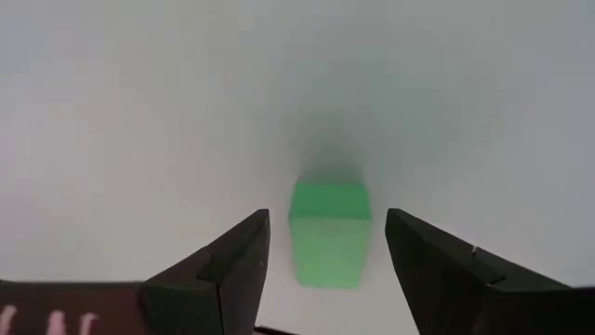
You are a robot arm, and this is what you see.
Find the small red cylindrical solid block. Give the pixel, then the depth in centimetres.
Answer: no small red cylindrical solid block in view
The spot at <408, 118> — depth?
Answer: roughly 12 cm
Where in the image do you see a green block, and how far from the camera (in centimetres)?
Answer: <327, 234>, 12 cm
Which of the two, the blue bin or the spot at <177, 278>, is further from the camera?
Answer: not in view
